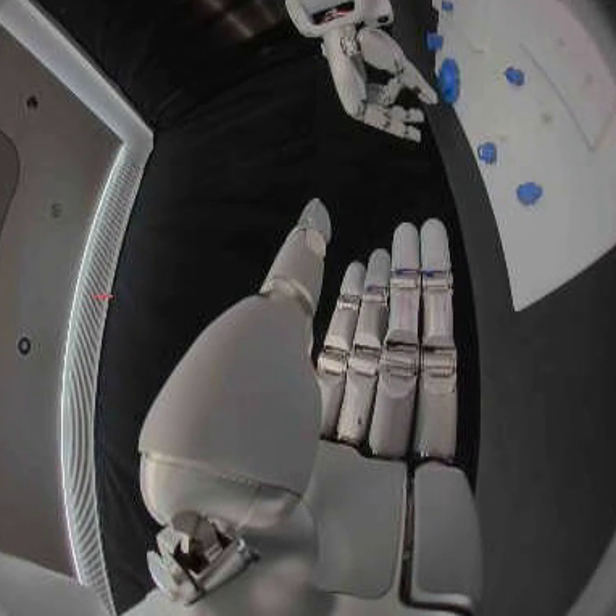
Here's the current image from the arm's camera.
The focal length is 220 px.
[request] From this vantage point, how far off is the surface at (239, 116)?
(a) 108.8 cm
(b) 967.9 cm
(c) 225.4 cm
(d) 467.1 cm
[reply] a
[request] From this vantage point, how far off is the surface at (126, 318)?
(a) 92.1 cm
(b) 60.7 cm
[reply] a
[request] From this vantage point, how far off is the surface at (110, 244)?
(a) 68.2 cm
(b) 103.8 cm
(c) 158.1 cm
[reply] b
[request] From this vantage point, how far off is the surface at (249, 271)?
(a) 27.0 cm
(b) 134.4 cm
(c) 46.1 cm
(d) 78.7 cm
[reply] d
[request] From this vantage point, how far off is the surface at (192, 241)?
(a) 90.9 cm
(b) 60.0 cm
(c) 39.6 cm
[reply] a
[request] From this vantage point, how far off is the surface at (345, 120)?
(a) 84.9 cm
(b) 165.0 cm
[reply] a
